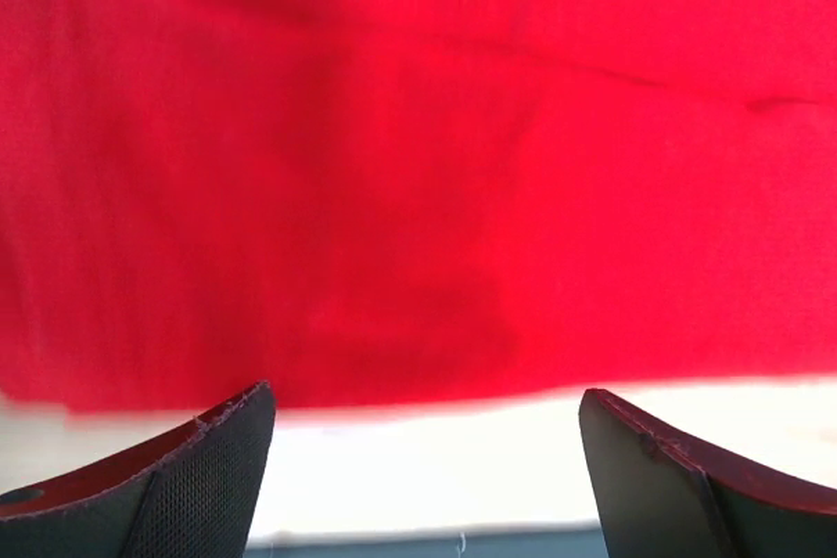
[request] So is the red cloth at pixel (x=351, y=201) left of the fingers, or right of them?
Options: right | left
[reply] left
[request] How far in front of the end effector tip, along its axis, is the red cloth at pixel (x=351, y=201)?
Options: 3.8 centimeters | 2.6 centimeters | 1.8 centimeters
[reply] 3.8 centimeters
